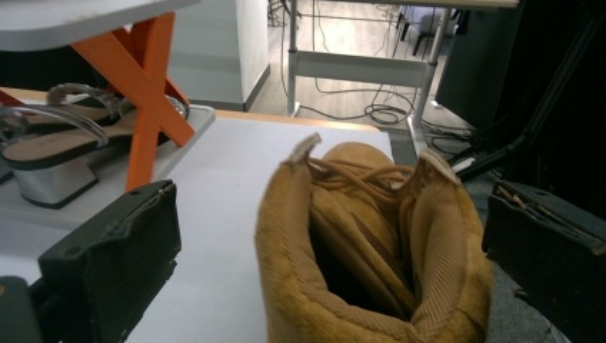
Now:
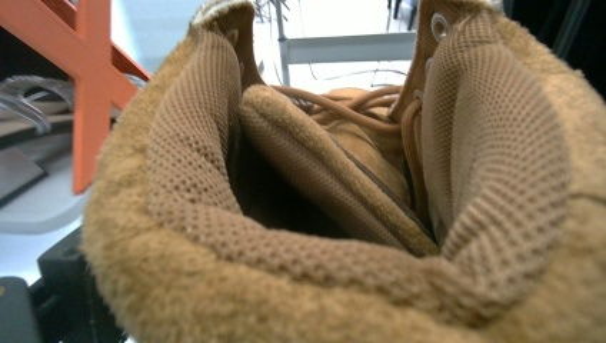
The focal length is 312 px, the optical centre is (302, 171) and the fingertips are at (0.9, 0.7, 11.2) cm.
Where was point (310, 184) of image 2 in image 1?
[345, 257]
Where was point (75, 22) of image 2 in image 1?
[143, 59]
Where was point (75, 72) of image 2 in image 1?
[138, 103]
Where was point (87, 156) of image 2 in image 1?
[139, 171]
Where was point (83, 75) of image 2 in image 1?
[144, 105]
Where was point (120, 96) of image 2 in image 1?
[167, 121]
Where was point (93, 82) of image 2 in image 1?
[150, 111]
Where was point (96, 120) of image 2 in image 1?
[148, 142]
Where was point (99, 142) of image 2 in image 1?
[148, 160]
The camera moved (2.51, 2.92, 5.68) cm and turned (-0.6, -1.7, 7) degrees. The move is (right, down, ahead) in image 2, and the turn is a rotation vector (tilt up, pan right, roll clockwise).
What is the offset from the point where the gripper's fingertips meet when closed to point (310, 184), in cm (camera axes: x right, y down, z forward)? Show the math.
Same point in image 1: (345, 257)
Lens distortion: small
Corrected for the turn = (345, 257) rotated by (0.6, 1.7, -7) degrees = (364, 247)
Shift in y = 247 - 184 = 63 px
Pixels from centre = 247 - 171 = 76 px
Depth = (focal length × move down - pixels from centre × move ahead) / shift = (312 × 2.92 - 76 × 5.68) / 63 = (911.04 - 431.68) / 63 = 479.36 / 63 = 7.6 cm
Right of the camera = (x - centre x) × depth / focal length = (310 - 302) × 7.6 / 312 = 0.2 cm
Down from the camera = (y - centre y) × depth / focal length = (184 - 171) × 7.6 / 312 = 0.3 cm
Offset = (right, down, depth) - fingertips = (0.2, 0.3, 7.6) - (0.9, 0.7, 11.2) = (-0.7, -0.4, -3.6) cm
Between the fingers? maybe
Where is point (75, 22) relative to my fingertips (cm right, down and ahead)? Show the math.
Same point in image 1: (143, 59)
Lens distortion: small
Corrected for the turn = (143, 59) rotated by (0.6, 1.7, -7) degrees = (142, 76)
Shift in x = 142 - 75 = 67 px
Pixels from centre = 142 - 302 = -160 px
Depth = (focal length × move right - pixels from centre × move ahead) / shift = (312 × 2.51 - (-160) × 5.68) / 67 = (783.12 - (-908.8)) / 67 = 1691.92 / 67 = 25.3 cm
Right of the camera ≈ -18.7 cm
Down from the camera ≈ -12.2 cm
Offset = (right, down, depth) - fingertips = (-18.7, -12.2, 25.3) - (0.9, 0.7, 11.2) = (-19.6, -12.9, 14.1) cm
Between the fingers? no
